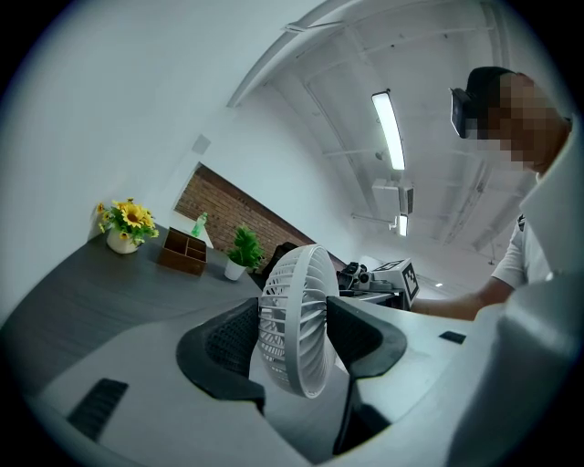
- distance camera the point at 334,244
- 13.2 ft.
- Is the point at 413,256 less than 6 ft from the camera?
- No.
- The point at 219,267 — depth?
- 2.5 ft.
- depth check: the point at 277,243 beyond the point at 243,258?
- Yes.
- Kindly provide the distance between the point at 413,256 and the point at 219,267.
- 17.7 ft.
- How far off is the point at 189,120 from whoever took this picture?
- 2.9 ft.
- Give me the range from the camera to the point at 323,238.
- 11.9 ft.
- How far do you reckon the point at 243,258 is from the point at 323,238?
- 10.2 ft.
